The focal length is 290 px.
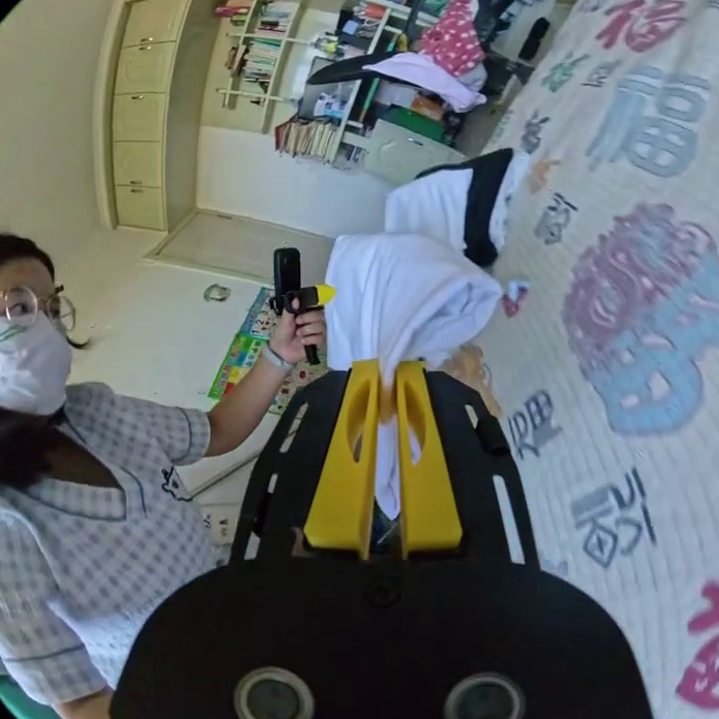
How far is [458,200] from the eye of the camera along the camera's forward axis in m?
0.372

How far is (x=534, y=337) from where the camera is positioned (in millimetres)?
271

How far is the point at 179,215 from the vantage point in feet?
6.686

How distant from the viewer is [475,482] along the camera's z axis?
0.066m

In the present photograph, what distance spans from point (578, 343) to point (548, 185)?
8.44 inches

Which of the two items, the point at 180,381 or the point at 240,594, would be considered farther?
the point at 180,381

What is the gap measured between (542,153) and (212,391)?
148.7 centimetres

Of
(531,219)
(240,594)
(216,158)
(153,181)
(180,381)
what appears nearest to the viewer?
(240,594)

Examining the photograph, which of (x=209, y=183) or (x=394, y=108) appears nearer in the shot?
(x=394, y=108)

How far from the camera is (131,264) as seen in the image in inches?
64.11

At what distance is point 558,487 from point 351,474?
225 millimetres

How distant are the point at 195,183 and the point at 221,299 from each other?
4.445 feet

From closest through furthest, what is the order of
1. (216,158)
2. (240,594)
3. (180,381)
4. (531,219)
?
1. (240,594)
2. (531,219)
3. (180,381)
4. (216,158)

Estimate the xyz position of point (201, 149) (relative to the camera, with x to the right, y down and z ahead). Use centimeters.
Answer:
(-132.6, -170.3, 182.1)

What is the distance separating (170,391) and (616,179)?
5.327 ft

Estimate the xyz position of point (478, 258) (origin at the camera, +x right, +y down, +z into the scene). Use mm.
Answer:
(166, -144, 372)

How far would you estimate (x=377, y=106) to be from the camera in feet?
4.580

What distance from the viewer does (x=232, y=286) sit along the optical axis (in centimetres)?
179.6

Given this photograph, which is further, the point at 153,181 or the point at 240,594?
the point at 153,181

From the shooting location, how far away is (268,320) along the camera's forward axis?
171.4 centimetres

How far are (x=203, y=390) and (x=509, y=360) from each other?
138.9 cm

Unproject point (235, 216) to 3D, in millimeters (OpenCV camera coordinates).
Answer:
(-1131, -1273, 2311)

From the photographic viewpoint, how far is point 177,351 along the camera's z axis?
4.571 ft
